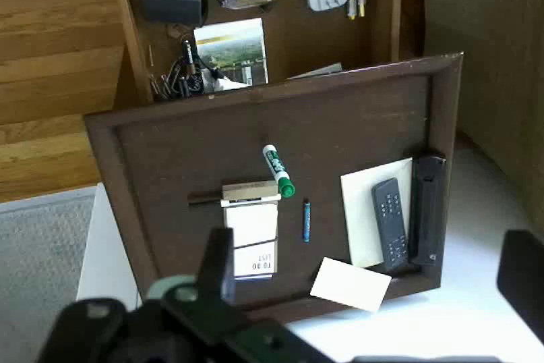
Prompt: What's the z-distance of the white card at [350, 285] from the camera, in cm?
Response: 85.3 centimeters

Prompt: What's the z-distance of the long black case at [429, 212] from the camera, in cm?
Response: 77.2 centimeters

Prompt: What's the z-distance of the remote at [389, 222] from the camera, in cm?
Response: 77.7 centimeters

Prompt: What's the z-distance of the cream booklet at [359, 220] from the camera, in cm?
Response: 79.6 centimeters

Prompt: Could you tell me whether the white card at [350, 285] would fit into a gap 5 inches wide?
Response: Yes

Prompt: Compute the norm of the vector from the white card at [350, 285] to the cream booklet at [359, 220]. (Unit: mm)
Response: 129 millimeters

